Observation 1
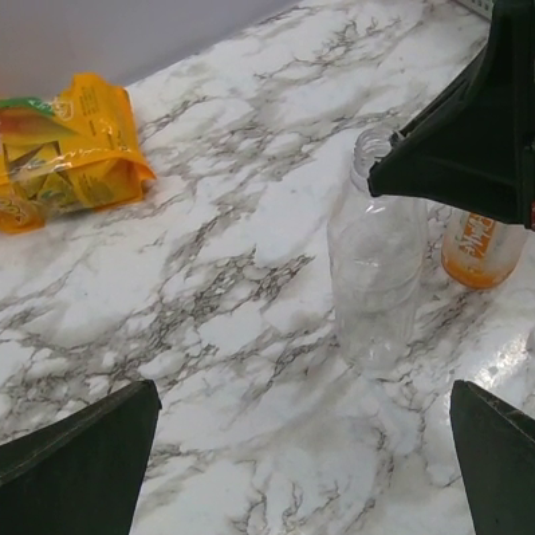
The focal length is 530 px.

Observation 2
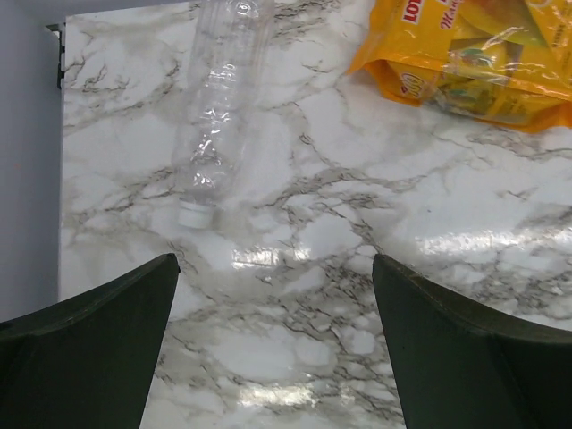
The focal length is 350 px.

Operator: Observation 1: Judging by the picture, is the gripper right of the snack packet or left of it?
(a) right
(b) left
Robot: a
